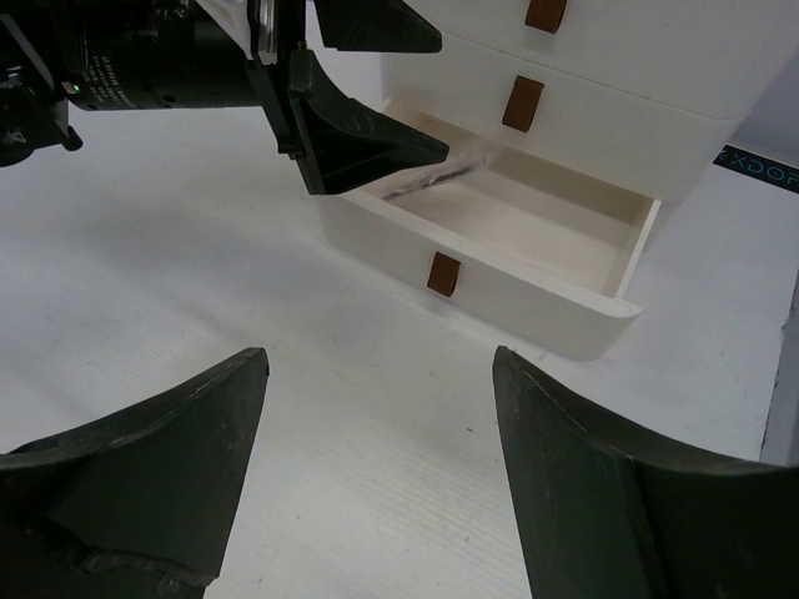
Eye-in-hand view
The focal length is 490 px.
Before grasping, the arm should get the brown drawer handle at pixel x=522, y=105 into the image centre. Should the camera yaw left or right?
A: right B: left
=> A
Would nudging the camera leftward bring the brown drawer handle closer to the middle of the view?
A: yes B: no
=> B
